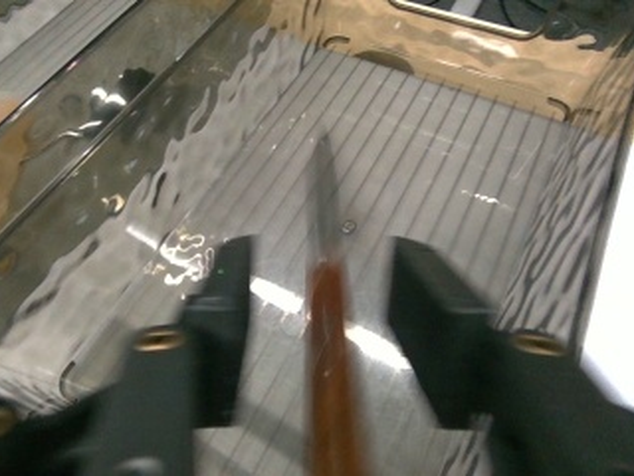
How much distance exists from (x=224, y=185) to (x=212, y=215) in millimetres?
18

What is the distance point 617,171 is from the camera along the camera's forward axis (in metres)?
0.14

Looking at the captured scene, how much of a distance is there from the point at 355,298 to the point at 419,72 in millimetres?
146

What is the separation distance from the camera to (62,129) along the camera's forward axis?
16.5cm

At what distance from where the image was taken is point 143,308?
188 millimetres

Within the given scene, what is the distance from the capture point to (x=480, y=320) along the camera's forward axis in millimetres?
73

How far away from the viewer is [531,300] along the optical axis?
0.500ft

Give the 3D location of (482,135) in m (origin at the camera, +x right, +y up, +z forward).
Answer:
(0.087, 0.054, 0.237)

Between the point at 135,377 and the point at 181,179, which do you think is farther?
the point at 181,179

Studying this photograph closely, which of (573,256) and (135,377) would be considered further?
(573,256)

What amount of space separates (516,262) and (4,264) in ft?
0.65

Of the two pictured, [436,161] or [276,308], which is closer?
[276,308]

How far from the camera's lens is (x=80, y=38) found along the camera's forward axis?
28.0 centimetres

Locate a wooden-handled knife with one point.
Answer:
[329,348]

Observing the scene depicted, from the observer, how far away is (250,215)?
21.2 cm

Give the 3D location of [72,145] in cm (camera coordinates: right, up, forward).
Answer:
(-10.3, 3.9, 17.3)

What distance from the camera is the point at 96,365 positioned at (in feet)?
0.58

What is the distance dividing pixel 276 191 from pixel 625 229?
161mm

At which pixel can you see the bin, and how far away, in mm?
[474,149], 232 mm
